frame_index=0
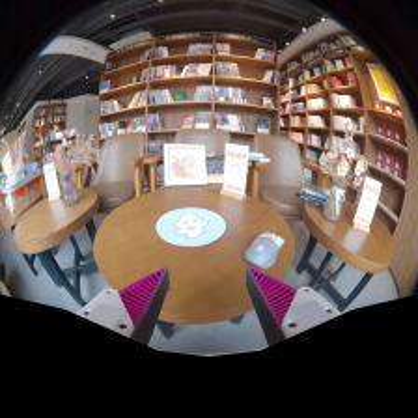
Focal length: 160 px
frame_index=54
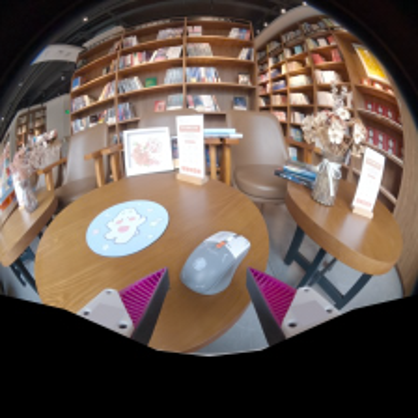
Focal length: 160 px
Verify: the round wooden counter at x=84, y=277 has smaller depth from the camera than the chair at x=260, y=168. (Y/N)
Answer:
Y.
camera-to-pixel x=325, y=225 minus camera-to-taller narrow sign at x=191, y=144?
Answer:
About -0.5 ft.
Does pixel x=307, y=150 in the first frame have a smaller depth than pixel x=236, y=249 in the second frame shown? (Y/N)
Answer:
N.
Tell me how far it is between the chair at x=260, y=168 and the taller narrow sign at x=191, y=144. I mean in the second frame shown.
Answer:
About 2.1 ft.
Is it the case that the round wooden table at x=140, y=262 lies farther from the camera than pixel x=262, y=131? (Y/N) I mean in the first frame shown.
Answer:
N.
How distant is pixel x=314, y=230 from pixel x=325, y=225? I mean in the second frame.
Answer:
About 0.1 ft.
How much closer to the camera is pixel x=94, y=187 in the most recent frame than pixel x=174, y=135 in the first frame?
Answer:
4.4 ft.
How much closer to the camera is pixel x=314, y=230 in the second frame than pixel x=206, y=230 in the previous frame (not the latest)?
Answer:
0.4 ft.
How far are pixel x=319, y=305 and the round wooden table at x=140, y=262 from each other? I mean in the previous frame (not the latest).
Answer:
About 1.1 ft.
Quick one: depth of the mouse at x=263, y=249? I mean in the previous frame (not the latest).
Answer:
About 1.1 ft.
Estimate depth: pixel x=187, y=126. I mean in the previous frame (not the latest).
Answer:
About 6.8 ft.
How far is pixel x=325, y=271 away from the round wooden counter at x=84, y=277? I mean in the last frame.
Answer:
About 3.0 ft.
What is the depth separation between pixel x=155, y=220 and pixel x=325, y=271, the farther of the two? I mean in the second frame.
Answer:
About 0.9 ft.
